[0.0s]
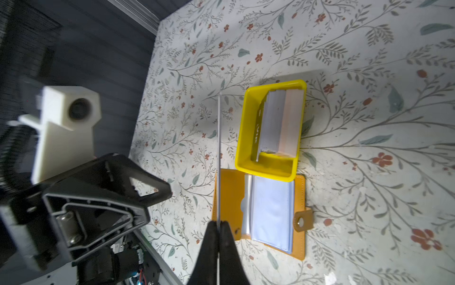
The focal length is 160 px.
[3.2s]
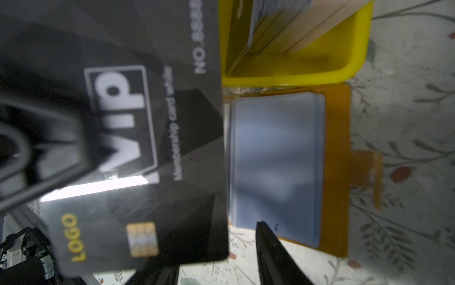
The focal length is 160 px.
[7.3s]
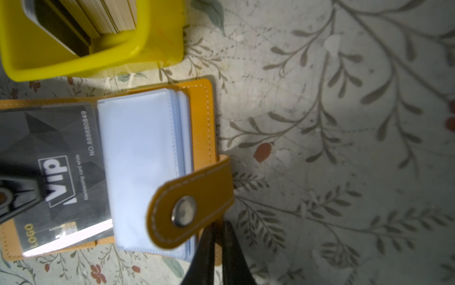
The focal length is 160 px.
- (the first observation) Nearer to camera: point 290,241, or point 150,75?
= point 290,241
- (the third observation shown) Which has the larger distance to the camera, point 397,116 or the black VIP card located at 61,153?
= black VIP card located at 61,153
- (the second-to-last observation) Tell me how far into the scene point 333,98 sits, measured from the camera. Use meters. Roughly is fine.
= 0.11
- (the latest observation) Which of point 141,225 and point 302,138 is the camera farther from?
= point 141,225
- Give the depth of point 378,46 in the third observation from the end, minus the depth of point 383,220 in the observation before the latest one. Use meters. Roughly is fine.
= 0.11
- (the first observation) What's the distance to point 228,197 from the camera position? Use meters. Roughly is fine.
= 0.25
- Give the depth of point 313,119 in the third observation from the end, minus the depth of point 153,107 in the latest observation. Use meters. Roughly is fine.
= 0.14
